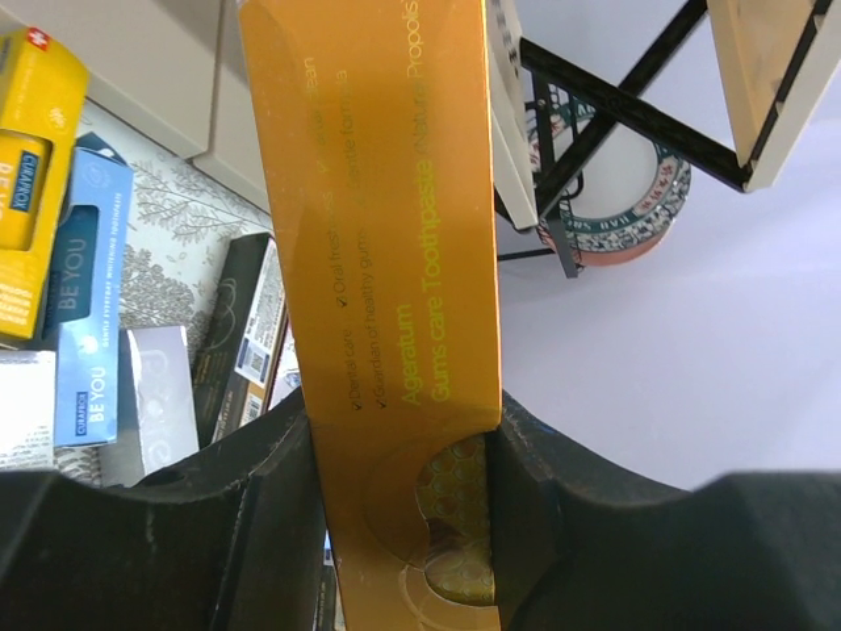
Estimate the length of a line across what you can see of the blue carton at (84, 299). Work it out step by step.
Real size ≈ 16.9 cm
Edge pixels: (75, 444), (95, 135)
Size in pixels = √((95 − 75)² + (444 − 135)²) = 310 px
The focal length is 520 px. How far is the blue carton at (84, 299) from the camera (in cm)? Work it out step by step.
Depth = focal length × real size / size in pixels = 520 × 16.9 / 310 = 28.3 cm
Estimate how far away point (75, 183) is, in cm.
27.2
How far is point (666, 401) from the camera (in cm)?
79.2
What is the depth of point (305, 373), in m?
0.10
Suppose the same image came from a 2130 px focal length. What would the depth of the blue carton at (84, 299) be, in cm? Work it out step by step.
Depth = focal length × real size / size in pixels = 2130 × 16.9 / 310 = 116.1 cm
